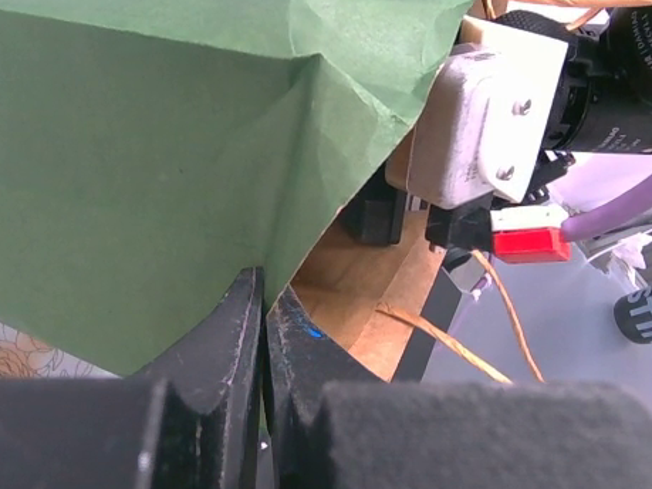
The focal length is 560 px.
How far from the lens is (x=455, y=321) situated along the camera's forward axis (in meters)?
0.561

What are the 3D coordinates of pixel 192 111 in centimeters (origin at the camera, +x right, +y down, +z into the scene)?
(-3.1, -3.0, 12.4)

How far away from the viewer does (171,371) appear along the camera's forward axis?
0.264 ft

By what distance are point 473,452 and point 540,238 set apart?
5.69 inches

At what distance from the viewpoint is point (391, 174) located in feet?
0.579

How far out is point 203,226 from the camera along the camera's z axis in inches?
5.33

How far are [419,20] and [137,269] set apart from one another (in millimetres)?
97

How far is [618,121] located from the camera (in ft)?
0.781

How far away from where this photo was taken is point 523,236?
168 mm

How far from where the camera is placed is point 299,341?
0.315 ft

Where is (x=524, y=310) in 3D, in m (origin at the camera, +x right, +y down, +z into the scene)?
(0.221, 0.073, 0.651)

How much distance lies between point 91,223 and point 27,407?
132 millimetres

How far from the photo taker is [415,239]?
0.737ft

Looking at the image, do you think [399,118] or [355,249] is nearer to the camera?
[399,118]

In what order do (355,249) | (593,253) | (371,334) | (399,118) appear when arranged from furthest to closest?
(593,253)
(355,249)
(371,334)
(399,118)

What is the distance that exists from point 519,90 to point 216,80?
8.6 cm

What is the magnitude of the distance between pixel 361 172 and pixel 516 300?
581 millimetres

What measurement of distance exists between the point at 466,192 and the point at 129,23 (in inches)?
4.00

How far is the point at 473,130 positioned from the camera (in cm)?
15.5

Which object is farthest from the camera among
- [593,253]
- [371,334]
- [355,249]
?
[593,253]

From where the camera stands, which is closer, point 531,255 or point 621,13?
point 531,255

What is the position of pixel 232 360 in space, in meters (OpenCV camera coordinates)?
(-0.014, 0.018, 0.085)

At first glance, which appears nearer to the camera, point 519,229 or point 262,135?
point 262,135
